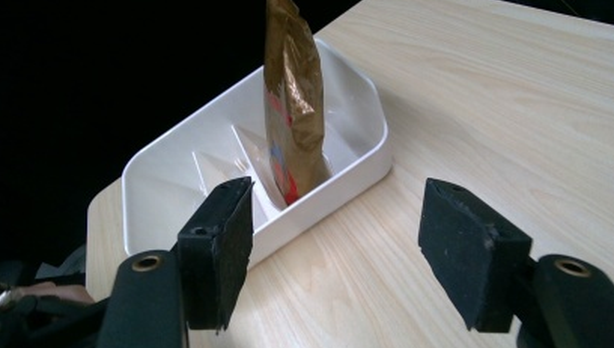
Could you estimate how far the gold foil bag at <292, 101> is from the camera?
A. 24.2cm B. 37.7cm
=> A
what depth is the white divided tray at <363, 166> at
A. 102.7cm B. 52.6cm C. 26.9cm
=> C
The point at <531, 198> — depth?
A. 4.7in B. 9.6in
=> B
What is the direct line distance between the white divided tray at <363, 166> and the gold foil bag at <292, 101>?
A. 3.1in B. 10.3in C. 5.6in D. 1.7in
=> A
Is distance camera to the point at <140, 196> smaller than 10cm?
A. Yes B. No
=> B
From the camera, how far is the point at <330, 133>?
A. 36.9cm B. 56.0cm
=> A
